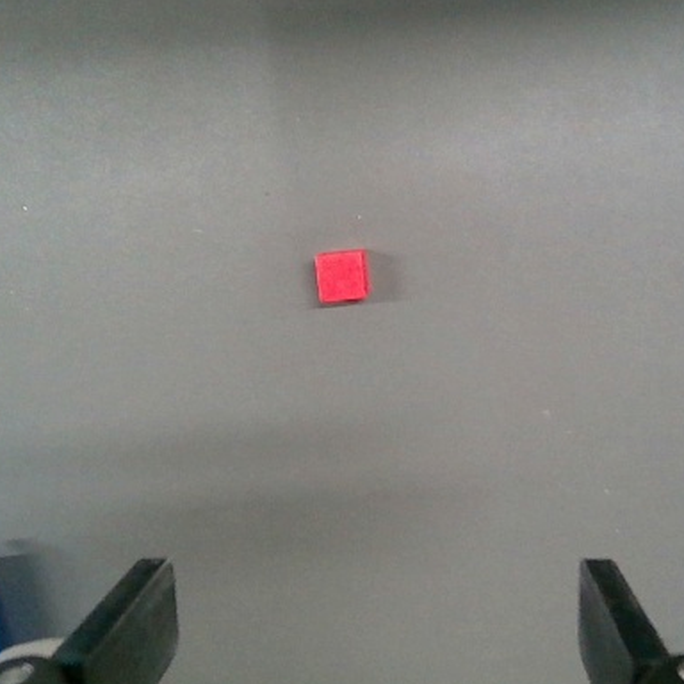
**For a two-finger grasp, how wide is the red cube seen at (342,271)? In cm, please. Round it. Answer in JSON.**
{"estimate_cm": 4}

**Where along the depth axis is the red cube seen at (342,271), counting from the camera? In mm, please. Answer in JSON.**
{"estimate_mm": 541}

